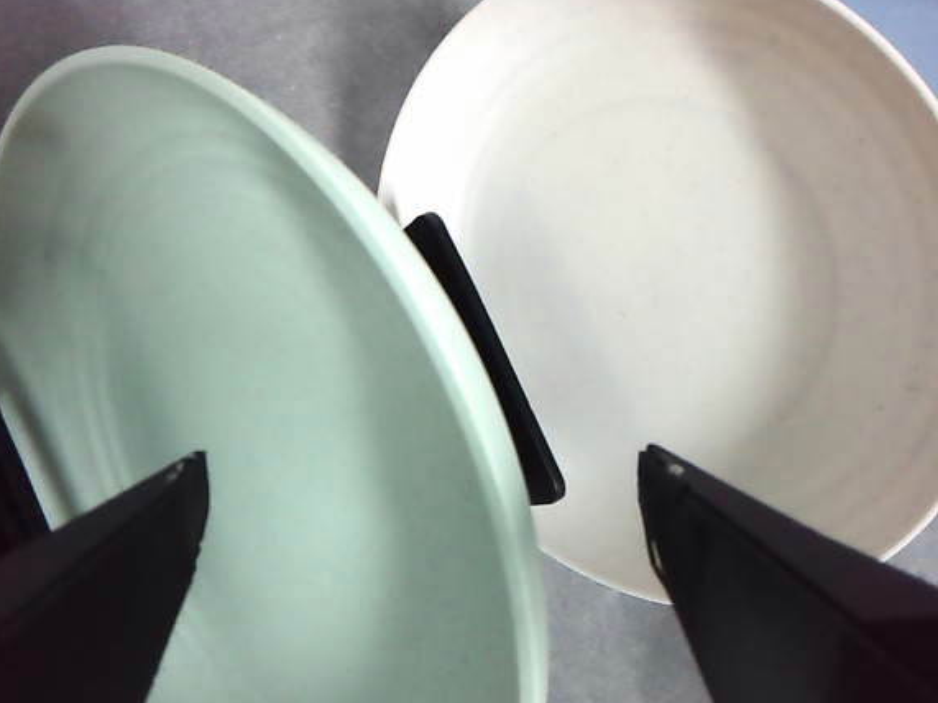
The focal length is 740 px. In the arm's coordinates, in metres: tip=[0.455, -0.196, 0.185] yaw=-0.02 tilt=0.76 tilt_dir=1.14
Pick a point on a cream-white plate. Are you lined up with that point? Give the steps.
Cream-white plate: at (677, 242)
Going straight down, the gripper lands at: (424, 474)
Gap right in the picture ≈ 0.099 m
Gap up in the picture ≈ 0.080 m
Picture right, in the arm's axes = (cos(yaw), sin(yaw)) = (cos(-0.02), sin(-0.02)) = (1.000, -0.020)
Picture up, in the arm's axes = (-sin(yaw), cos(yaw)) = (0.020, 1.000)
Move = gap right * picture right + gap up * picture up = 0.099 * (1.000, -0.020) + 0.080 * (0.020, 1.000) = (0.101, 0.078) m
Target = tip + move = (0.455, -0.196) + (0.101, 0.078) = (0.556, -0.118) m
Distance to move = sqrt(0.101^2 + 0.078^2) = 0.128 m
Lined up (within 0.02 m)? 0.128 >= 0.02, so no
